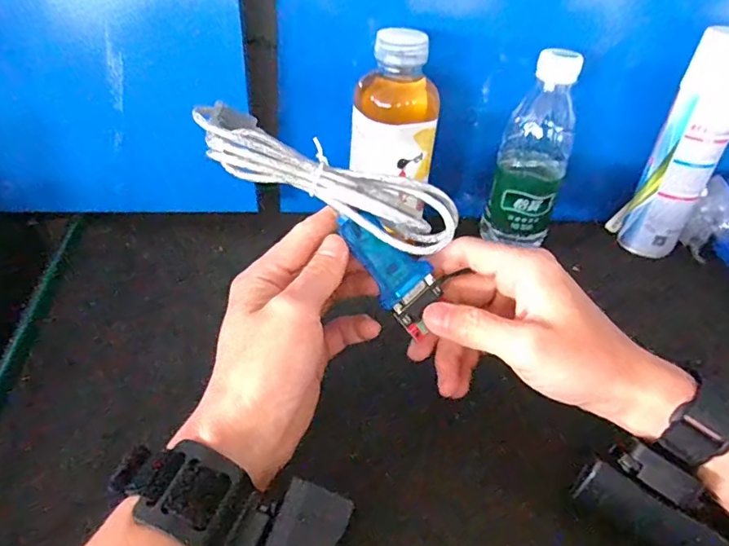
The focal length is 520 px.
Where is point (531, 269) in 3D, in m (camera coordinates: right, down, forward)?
(0.092, -0.002, 0.286)

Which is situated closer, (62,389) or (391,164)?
(62,389)

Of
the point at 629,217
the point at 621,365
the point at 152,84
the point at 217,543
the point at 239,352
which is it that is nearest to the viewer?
the point at 217,543

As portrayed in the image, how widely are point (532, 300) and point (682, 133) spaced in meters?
0.27

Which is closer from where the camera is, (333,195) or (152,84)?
(333,195)

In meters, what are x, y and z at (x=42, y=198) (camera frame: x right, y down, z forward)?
(-0.267, -0.062, 0.433)

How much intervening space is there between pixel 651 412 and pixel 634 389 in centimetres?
1.5

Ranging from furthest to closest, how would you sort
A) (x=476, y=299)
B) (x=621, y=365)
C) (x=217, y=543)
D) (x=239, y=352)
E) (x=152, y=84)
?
(x=152, y=84) > (x=476, y=299) > (x=621, y=365) > (x=239, y=352) > (x=217, y=543)

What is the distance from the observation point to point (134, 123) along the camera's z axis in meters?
0.43

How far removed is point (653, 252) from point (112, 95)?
0.50m

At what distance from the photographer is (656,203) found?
476mm

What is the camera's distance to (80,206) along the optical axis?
1.462 ft

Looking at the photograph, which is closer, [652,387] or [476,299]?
[652,387]

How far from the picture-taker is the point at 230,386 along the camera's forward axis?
9.19 inches

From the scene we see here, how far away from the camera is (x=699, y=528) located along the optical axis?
9.97 inches

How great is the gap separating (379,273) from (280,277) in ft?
0.19

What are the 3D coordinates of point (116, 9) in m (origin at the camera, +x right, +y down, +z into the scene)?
(-0.185, -0.196, 0.387)

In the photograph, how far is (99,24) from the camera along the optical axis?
1.281ft

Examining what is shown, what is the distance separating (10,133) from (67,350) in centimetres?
18.5

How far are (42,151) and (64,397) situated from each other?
20.6cm

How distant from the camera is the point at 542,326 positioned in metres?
0.27

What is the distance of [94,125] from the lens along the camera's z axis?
42.3cm

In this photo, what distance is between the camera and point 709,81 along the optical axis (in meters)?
0.41
